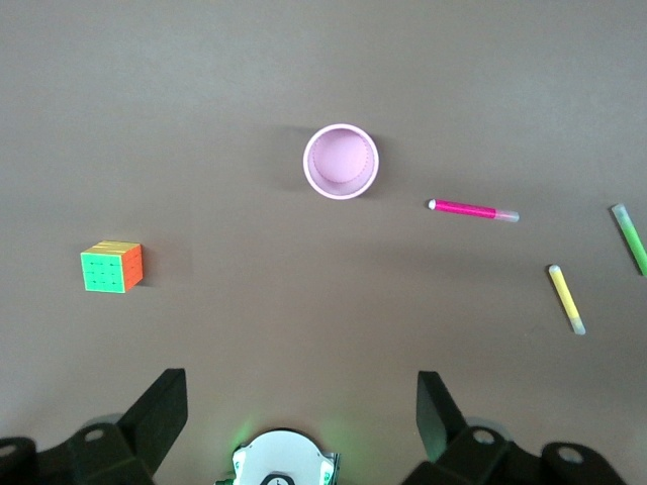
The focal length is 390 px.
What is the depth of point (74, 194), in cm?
59.5
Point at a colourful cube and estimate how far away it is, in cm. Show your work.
Position in the image: (111, 265)
Edges: (112, 240), (112, 291)
Apparent size = 291 - 240 = 51 px
True size ≈ 8.1 cm
Depth = focal length * true size / apparent size = 390 * 8.1 / 51 = 61.9 cm
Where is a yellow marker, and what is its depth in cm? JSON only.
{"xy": [556, 272], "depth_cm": 60.1}
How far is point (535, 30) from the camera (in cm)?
50.8
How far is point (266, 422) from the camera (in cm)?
71.6
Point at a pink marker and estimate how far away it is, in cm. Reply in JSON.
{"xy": [446, 206], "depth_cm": 57.7}
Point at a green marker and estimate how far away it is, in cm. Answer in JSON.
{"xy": [619, 209], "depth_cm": 57.1}
